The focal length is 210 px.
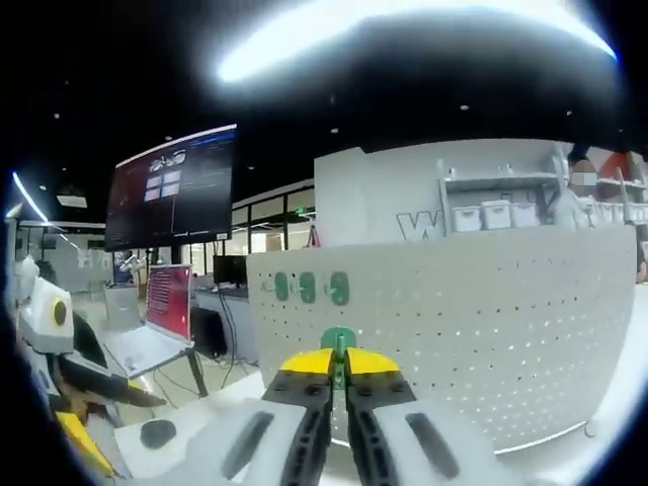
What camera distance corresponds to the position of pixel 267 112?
2057 mm

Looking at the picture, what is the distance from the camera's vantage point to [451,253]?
22.2 cm

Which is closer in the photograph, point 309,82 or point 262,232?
point 309,82

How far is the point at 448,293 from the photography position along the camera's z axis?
0.729 ft

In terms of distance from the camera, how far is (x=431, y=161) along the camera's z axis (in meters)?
2.480

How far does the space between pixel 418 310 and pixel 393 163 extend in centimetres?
286.4

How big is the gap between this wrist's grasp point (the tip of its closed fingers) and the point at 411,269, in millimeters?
142

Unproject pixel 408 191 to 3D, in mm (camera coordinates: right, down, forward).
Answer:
(940, -745, 2627)

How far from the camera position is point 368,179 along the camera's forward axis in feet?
9.349

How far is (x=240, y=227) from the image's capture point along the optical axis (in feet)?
15.450

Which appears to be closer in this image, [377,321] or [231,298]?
[377,321]

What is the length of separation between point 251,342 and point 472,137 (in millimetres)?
3799

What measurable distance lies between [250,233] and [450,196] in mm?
4027

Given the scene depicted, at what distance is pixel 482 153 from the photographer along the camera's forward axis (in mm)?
2141

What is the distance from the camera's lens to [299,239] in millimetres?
3928

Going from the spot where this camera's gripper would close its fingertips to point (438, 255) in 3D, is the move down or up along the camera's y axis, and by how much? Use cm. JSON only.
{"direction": "up", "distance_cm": 4.7}

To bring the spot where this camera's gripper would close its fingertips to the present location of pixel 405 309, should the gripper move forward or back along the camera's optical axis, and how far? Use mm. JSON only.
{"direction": "forward", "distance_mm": 117}

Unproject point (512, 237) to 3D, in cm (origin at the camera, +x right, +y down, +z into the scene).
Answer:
(20.4, -1.3, 18.6)

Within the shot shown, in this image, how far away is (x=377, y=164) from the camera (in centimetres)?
282.5

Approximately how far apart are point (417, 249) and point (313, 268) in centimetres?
14.6

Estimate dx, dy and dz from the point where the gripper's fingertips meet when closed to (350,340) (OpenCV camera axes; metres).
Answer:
(-0.002, 0.004, 0.001)

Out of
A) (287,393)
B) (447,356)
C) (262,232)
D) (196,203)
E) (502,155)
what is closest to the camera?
(287,393)

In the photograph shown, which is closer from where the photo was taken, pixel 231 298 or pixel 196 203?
pixel 196 203

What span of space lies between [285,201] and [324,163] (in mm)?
1434

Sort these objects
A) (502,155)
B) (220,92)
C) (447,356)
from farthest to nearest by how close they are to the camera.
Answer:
1. (502,155)
2. (220,92)
3. (447,356)

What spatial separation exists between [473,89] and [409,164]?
54.55 inches

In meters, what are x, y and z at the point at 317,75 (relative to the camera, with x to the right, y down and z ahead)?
(-0.187, -1.676, 1.562)
